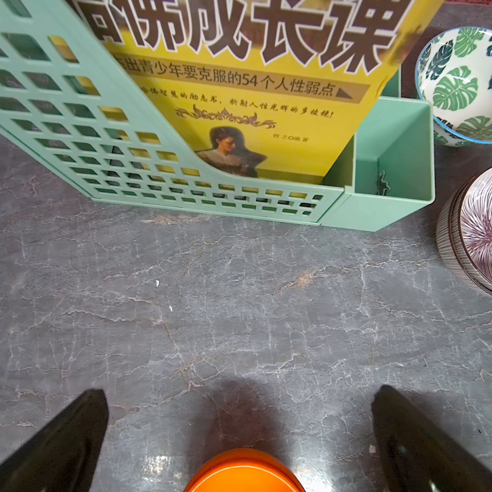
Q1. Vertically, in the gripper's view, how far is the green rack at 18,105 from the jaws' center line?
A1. Up 8.3 centimetres

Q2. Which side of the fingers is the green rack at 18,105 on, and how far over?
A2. Left 13.2 centimetres

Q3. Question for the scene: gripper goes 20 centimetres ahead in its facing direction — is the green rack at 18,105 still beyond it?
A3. No

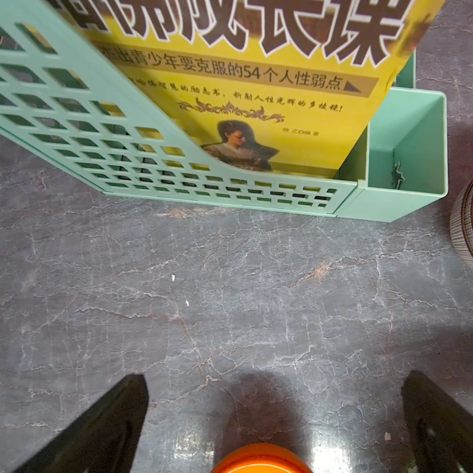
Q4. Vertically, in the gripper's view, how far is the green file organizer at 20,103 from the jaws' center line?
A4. Up 8.3 centimetres

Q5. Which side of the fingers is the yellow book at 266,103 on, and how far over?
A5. Left 0.4 centimetres

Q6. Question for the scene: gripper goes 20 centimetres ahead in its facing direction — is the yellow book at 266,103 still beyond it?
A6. No

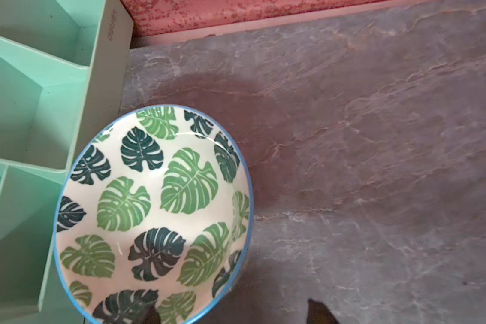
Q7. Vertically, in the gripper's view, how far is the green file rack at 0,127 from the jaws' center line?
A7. Up 1.0 centimetres

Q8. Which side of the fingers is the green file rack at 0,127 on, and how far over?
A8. Left 17.1 centimetres

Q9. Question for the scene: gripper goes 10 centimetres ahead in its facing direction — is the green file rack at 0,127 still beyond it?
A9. Yes

